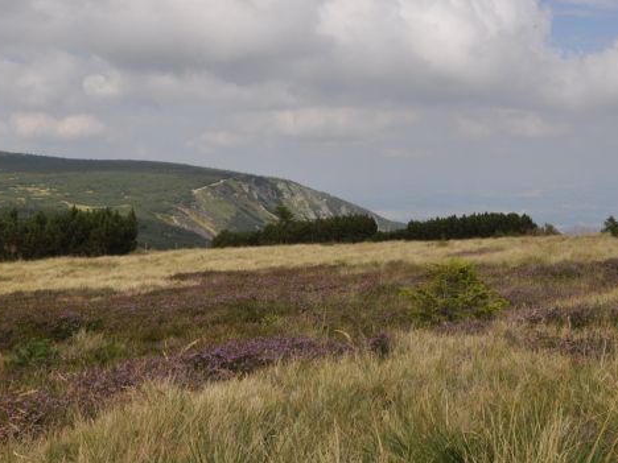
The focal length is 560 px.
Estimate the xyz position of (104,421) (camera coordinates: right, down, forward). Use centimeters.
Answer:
(-158, 150, 448)

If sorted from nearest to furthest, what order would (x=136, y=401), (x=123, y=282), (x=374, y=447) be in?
(x=374, y=447) → (x=136, y=401) → (x=123, y=282)

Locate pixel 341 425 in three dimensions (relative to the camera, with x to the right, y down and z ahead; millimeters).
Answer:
(231, 1378, 3885)

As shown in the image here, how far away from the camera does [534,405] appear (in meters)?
3.47

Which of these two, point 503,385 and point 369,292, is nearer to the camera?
point 503,385

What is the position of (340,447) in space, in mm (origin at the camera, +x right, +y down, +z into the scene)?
(186, 1287, 3246)

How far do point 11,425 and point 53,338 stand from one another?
28.2 ft

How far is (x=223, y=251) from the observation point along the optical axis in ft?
162

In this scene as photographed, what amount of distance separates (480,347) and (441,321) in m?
4.35

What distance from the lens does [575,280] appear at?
16198 mm

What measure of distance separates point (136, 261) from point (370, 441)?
4162 cm

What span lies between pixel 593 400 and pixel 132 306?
49.9 ft

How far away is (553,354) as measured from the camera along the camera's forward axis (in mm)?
5538

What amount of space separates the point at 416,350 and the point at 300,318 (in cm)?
678

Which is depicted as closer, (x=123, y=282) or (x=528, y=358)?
(x=528, y=358)

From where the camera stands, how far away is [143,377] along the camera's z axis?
268 inches

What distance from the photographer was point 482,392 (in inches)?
148

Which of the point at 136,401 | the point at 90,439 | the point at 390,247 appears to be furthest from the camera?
the point at 390,247

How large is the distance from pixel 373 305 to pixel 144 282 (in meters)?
14.2

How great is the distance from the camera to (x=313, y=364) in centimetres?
659

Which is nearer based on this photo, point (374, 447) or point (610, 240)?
point (374, 447)

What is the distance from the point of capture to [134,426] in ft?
13.2

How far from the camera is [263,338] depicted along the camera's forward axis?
33.1ft
